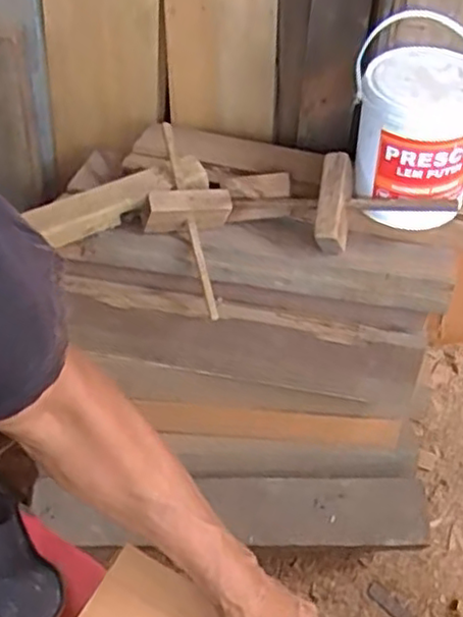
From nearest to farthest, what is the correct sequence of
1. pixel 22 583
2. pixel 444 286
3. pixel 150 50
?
pixel 22 583 → pixel 444 286 → pixel 150 50

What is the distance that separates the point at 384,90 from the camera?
947 mm

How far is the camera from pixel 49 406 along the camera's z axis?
1.542ft

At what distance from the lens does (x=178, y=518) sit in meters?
0.521

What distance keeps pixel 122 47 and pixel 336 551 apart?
101.3 centimetres

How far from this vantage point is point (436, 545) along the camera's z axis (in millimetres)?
1308

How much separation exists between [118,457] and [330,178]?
644 mm

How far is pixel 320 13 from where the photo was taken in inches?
44.75

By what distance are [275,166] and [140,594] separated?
2.399ft

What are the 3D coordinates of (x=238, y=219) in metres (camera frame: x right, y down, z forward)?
(0.011, -0.142, 1.100)

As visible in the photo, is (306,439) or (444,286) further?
(306,439)

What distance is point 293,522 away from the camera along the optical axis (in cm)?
115.1

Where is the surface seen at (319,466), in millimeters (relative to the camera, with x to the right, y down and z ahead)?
(157, 282, 1204)

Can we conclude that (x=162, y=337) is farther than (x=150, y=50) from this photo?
No

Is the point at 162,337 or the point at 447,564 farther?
the point at 447,564

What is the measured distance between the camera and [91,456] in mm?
490

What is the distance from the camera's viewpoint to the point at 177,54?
48.80 inches

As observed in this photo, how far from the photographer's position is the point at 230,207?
1044 millimetres

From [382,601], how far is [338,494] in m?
0.271

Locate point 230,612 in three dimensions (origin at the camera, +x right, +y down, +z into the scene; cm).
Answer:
(0.0, 24.6, 54.7)

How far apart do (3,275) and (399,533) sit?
0.938m

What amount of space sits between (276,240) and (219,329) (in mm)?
166

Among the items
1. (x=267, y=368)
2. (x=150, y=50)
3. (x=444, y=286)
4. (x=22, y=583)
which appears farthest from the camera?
(x=150, y=50)
